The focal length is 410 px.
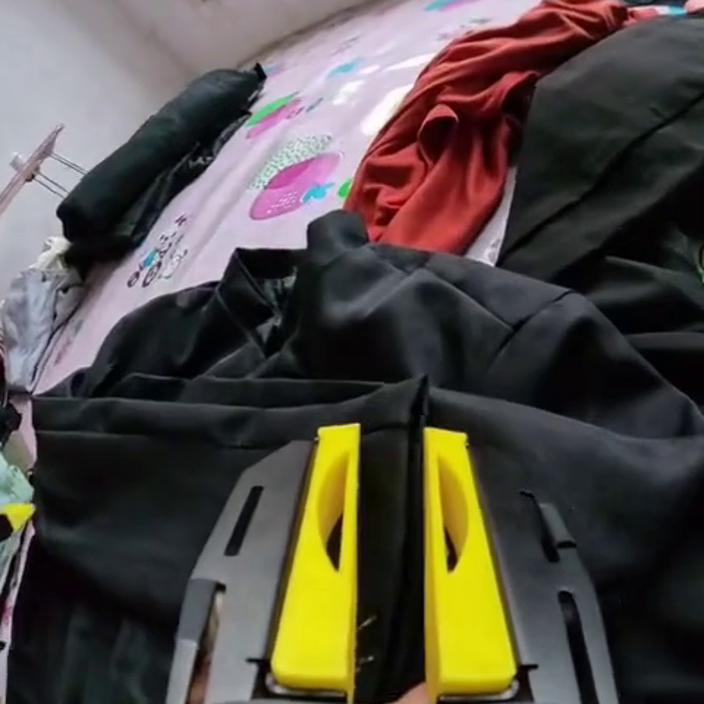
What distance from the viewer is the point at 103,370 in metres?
0.434

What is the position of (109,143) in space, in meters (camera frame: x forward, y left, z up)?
(1.870, 1.271, 1.142)

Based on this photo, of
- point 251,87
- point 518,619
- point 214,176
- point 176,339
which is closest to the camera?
point 518,619

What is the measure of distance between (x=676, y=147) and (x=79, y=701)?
27.87 inches

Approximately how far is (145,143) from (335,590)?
111.2 cm

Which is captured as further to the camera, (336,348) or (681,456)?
(336,348)

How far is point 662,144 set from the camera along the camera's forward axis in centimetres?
21.7

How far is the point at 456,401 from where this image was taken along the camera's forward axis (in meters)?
0.180

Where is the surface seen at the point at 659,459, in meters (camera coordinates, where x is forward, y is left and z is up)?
(0.124, -0.114, -0.036)

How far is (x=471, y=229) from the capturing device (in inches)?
13.05

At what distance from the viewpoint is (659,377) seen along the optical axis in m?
0.159

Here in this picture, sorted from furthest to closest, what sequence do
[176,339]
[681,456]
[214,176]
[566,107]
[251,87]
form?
[251,87] > [214,176] > [176,339] > [566,107] > [681,456]

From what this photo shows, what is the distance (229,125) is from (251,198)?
0.526 meters

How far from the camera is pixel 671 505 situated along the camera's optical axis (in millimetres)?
116

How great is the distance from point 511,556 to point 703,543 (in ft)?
0.396

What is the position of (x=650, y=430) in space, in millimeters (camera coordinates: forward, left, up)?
(150, -131, -30)

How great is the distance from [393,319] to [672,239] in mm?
181

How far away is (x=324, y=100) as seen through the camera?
767 millimetres

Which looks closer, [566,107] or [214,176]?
[566,107]

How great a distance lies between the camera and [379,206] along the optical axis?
0.352 m

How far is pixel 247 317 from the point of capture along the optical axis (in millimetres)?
419

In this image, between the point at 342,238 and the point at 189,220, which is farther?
the point at 189,220

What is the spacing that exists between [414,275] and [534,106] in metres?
0.194
